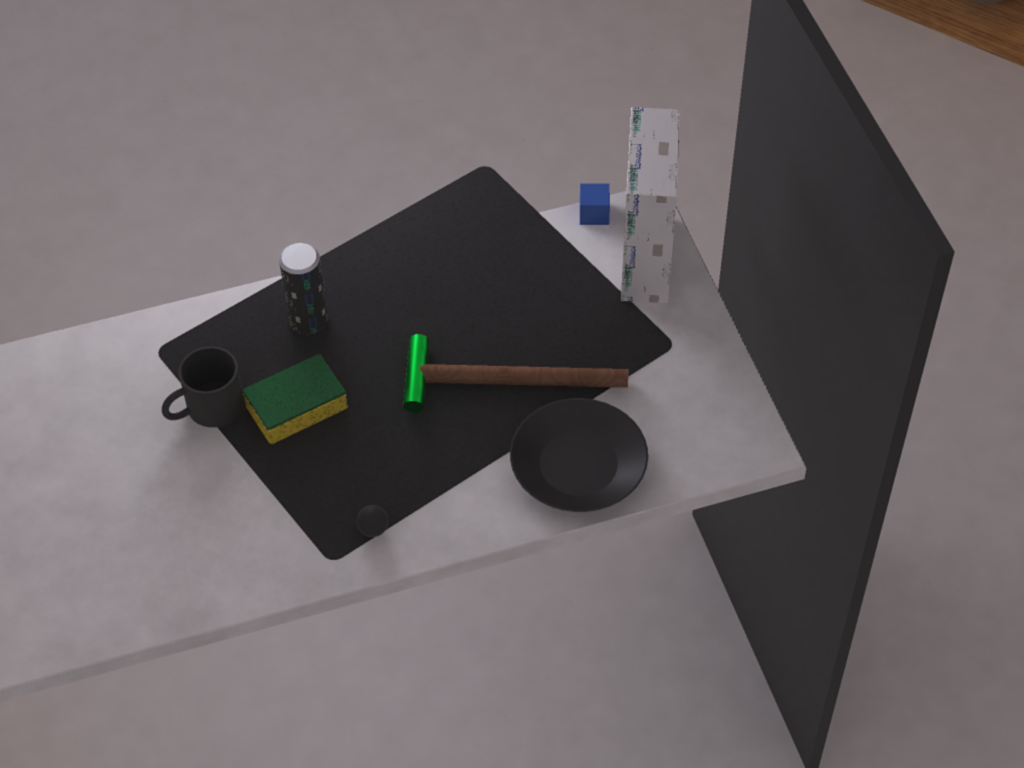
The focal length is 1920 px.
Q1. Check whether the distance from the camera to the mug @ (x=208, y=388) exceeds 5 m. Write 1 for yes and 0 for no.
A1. 0

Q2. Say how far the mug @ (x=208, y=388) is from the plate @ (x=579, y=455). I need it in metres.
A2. 0.50 m

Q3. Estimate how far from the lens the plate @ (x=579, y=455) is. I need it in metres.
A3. 2.46 m

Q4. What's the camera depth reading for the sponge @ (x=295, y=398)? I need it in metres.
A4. 2.48 m

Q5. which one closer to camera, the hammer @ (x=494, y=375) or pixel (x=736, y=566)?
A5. the hammer @ (x=494, y=375)

